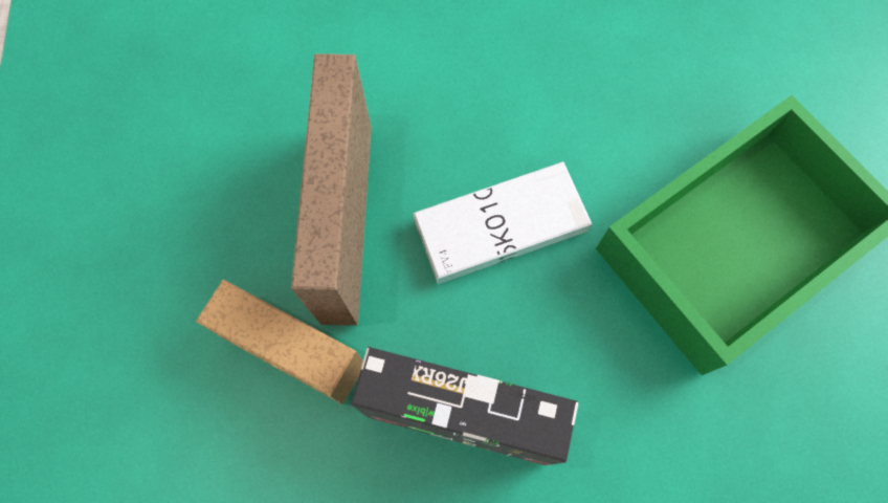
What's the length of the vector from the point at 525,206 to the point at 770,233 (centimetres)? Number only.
10.4
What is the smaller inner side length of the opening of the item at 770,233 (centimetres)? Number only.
5.7
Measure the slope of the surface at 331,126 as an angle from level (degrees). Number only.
0
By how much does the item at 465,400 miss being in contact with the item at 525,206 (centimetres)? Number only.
4.0
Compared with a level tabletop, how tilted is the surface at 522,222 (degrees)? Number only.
0
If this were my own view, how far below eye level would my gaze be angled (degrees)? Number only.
72
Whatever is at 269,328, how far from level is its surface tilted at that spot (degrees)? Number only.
0
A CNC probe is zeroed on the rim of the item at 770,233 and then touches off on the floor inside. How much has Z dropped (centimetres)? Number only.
2.3
